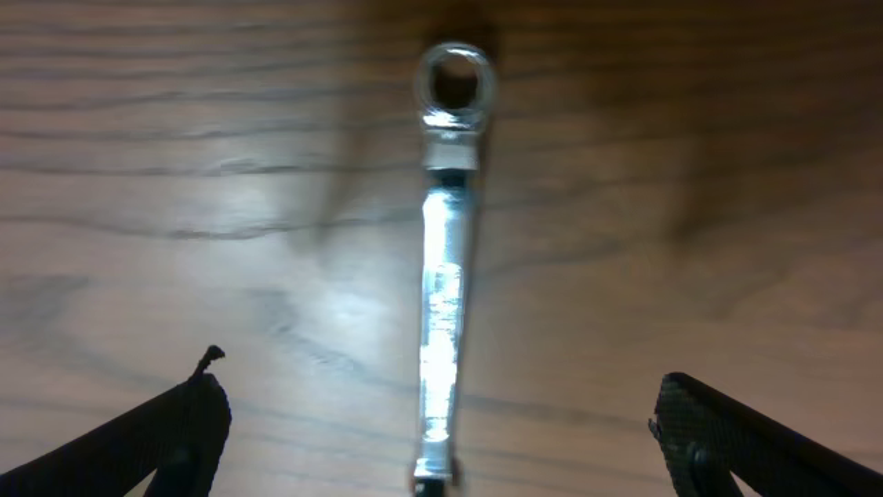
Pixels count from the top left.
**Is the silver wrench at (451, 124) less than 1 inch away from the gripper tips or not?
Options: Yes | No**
No

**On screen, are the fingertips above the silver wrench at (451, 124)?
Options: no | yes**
no

